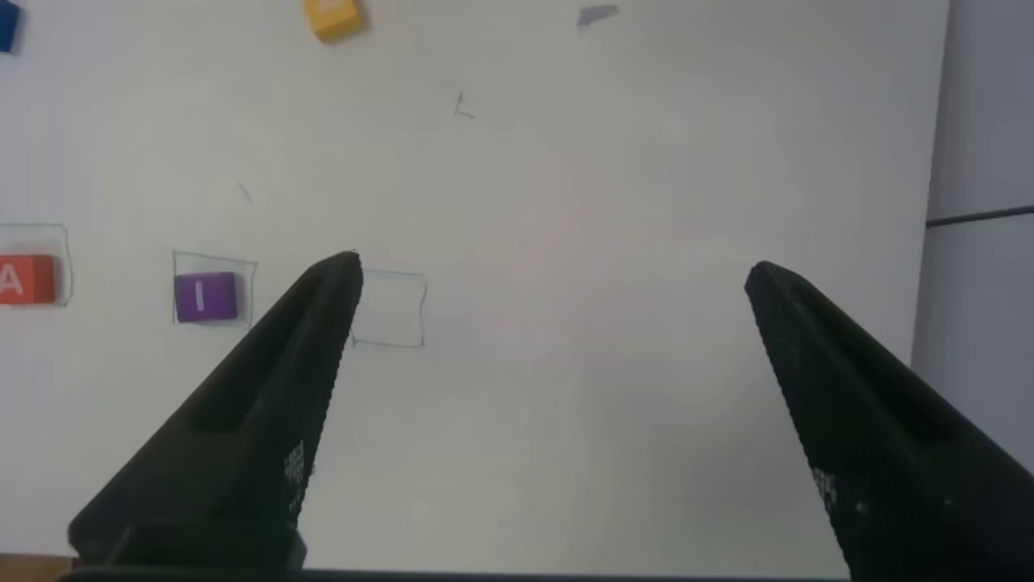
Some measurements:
How much is the width of the block seen at x=205, y=290? Measure in cm. Format: JSON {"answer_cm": 3.5}
Estimate how far from the lens the block seen at x=205, y=290 is. Measure in cm. Format: JSON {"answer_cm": 31.8}
